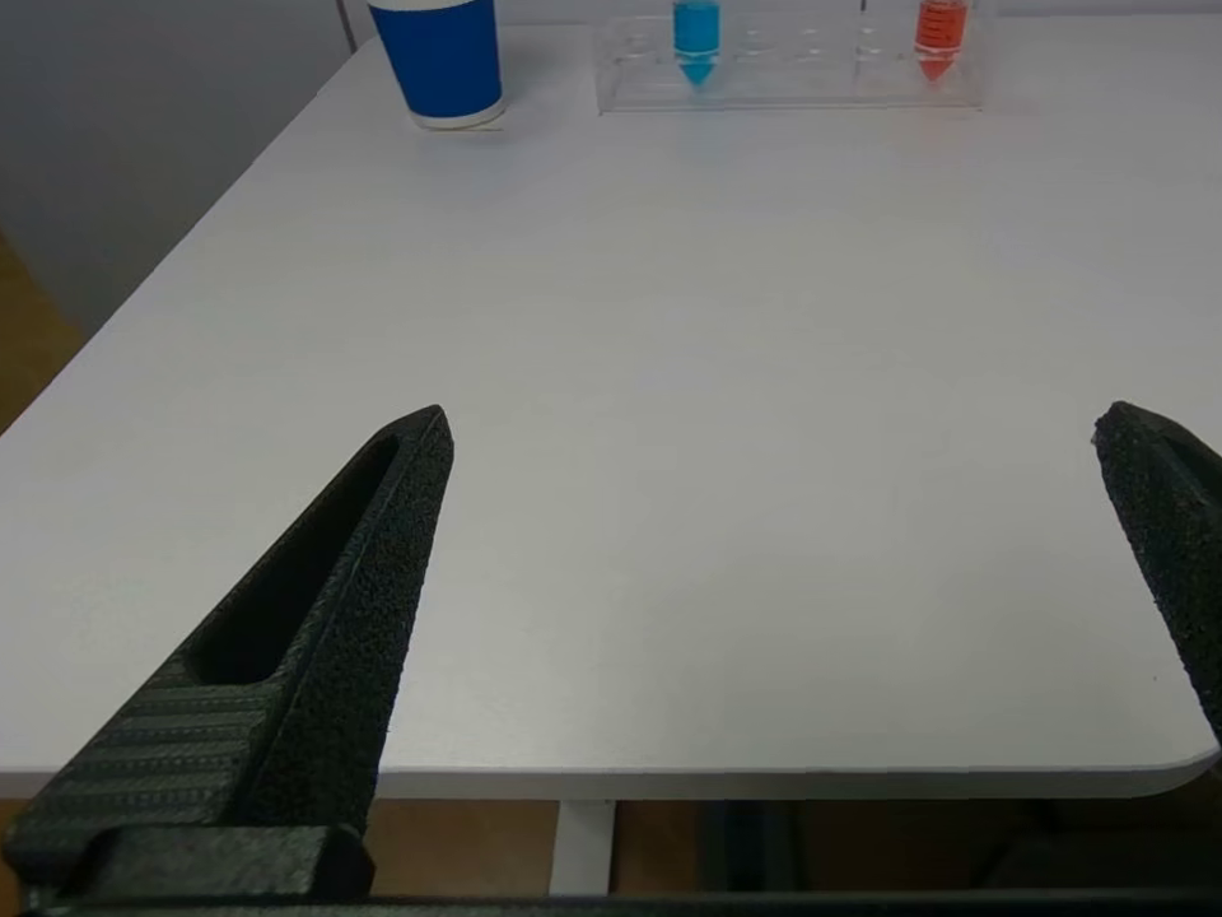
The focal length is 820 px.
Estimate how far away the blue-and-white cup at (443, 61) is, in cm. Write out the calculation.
Real size ≈ 6.2 cm
Opposite edges: (393, 66), (498, 56)
Size in the image = sqrt((498 - 393)^2 + (66 - 56)^2) = 105 px
Depth = focal length * real size / size in the image = 820 * 6.2 / 105 = 48.4 cm
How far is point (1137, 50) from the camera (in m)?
0.586
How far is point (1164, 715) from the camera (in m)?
0.227
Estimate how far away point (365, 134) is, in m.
0.514
